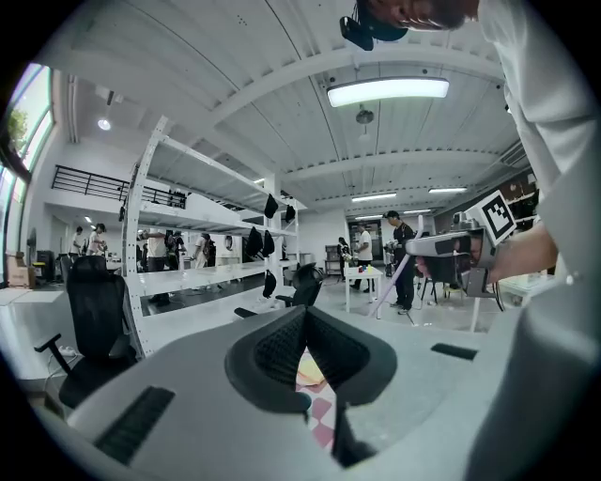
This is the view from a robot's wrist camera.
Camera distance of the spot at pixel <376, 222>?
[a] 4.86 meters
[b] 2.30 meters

a

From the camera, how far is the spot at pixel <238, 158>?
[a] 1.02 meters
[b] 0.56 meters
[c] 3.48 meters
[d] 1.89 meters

d

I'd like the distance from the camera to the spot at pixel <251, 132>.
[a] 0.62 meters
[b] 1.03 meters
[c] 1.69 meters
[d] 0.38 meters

c

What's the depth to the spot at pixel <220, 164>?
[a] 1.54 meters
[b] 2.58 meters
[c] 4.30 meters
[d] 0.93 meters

d

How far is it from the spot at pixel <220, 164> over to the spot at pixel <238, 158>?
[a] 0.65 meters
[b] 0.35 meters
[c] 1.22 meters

c

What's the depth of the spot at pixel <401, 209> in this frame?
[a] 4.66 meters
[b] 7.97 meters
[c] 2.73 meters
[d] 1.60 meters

a

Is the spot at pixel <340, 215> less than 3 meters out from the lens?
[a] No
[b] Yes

a

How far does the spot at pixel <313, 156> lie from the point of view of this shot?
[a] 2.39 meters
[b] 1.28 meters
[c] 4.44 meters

a

